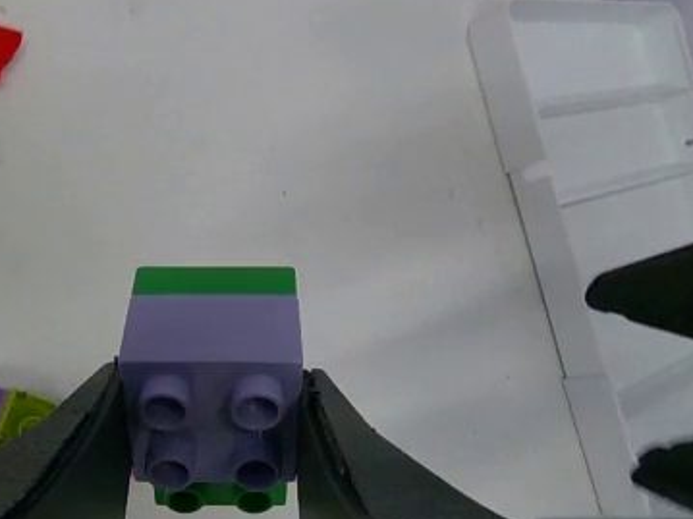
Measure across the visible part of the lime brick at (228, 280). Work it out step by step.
Physical size ≈ 3.2 cm
Edges: (136, 280), (296, 280)
Apparent size = 296 - 136 = 160 px
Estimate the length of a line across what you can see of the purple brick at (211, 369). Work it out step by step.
Physical size ≈ 3.5 cm
Edges: (211, 296), (211, 481)
Apparent size = 481 - 296 = 185 px
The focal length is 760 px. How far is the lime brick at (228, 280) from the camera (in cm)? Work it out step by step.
Depth = focal length * physical size / apparent size = 760 * 3.2 / 160 = 15.2 cm
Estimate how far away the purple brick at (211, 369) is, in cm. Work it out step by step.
Depth = focal length * physical size / apparent size = 760 * 3.5 / 185 = 14.4 cm
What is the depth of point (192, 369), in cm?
13.2
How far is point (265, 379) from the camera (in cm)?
13.1
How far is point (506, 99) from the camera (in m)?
0.608
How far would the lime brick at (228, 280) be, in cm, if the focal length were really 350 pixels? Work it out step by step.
Depth = focal length * physical size / apparent size = 350 * 3.2 / 160 = 7.0 cm
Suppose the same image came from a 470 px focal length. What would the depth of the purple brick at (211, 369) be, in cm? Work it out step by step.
Depth = focal length * physical size / apparent size = 470 * 3.5 / 185 = 8.9 cm
